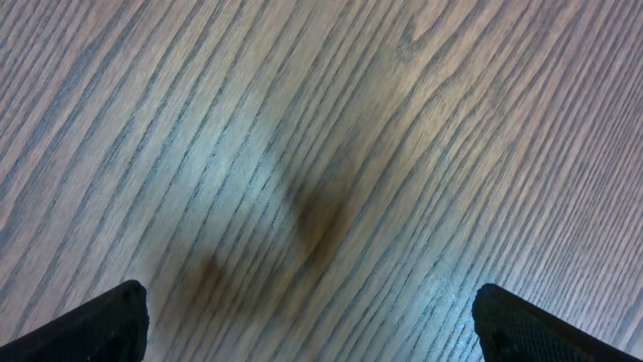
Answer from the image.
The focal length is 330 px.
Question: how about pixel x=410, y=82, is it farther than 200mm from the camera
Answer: no

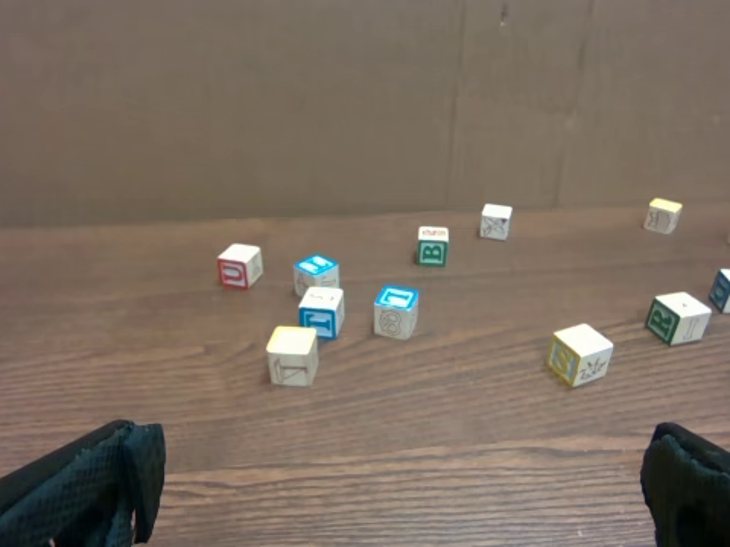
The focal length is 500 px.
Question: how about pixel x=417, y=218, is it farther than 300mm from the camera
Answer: yes

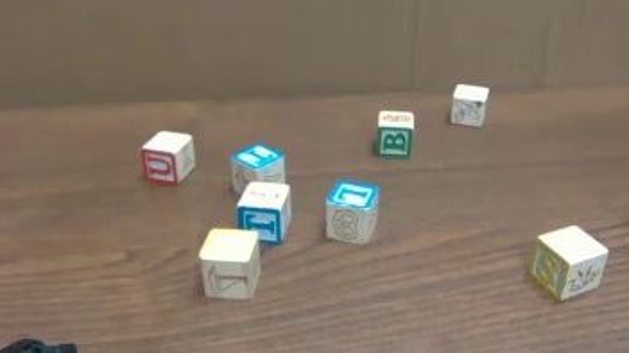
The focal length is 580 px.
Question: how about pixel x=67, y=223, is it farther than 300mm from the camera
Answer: yes

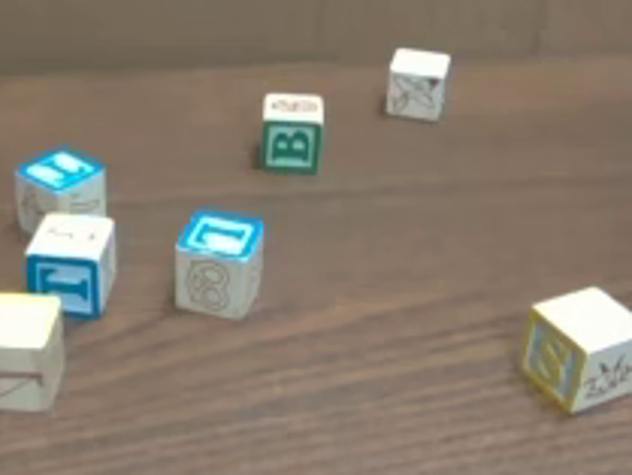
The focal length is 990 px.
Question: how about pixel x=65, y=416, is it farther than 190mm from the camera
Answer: yes

